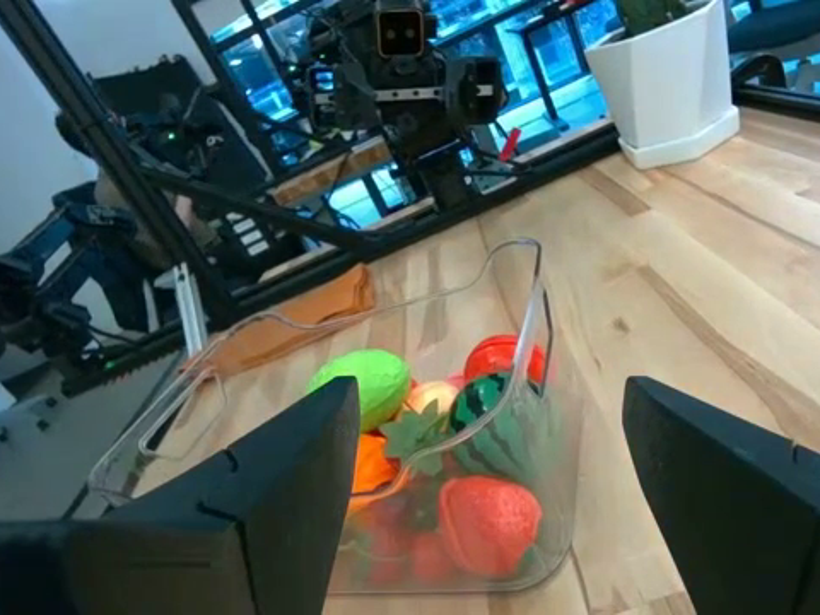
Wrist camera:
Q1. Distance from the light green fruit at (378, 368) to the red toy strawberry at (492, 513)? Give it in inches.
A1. 4.4 in

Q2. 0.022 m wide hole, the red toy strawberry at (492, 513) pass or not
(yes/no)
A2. No

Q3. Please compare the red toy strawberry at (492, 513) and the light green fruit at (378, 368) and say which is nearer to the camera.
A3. The red toy strawberry

